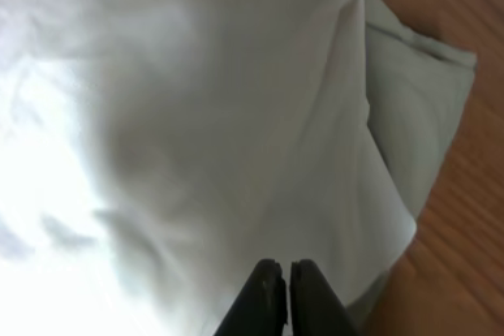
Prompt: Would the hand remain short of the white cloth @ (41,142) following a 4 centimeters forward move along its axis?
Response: yep

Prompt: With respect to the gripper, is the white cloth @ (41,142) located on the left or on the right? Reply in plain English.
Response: To reach the white cloth @ (41,142), the hand has to go left.

